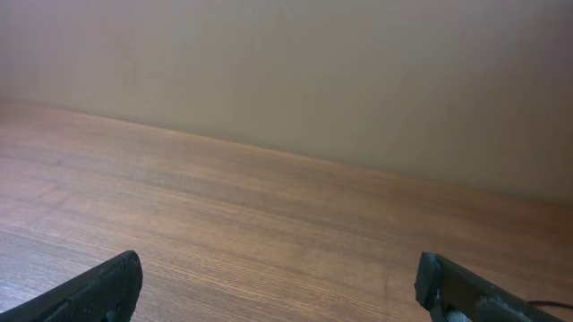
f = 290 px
**Please tell me the depth of the point at (122, 61) as seen from the camera. [centimetres]**
65.6

**How far off is the point at (406, 216) from whoever took this picture, in centimetres?**
47.0

**How far does the camera sit from the pale wall at (286, 72), in centimetres?**
59.4

